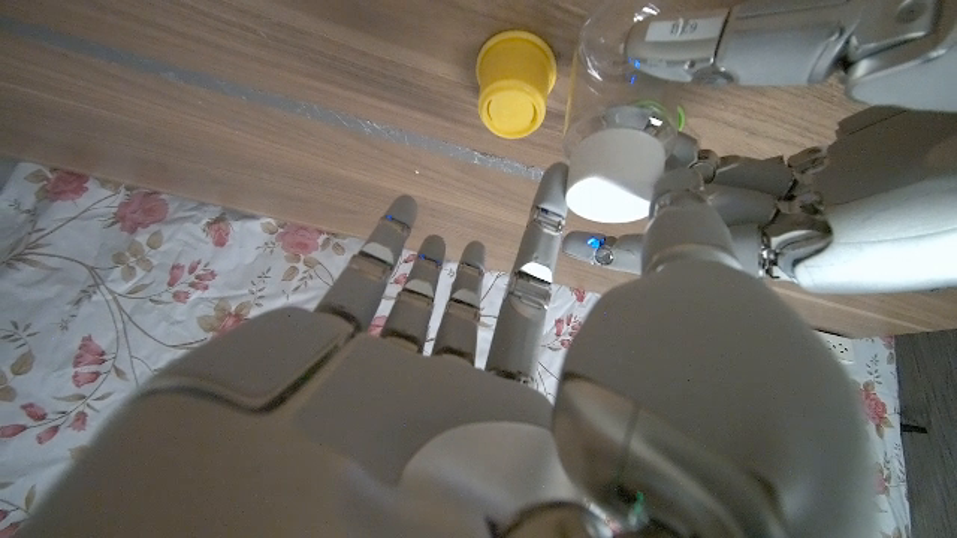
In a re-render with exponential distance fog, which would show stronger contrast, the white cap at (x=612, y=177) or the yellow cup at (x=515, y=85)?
the white cap

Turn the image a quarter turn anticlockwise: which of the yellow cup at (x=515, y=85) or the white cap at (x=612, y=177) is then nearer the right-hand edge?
the white cap

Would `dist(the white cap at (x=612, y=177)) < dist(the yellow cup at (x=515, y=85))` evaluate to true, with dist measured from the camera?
yes

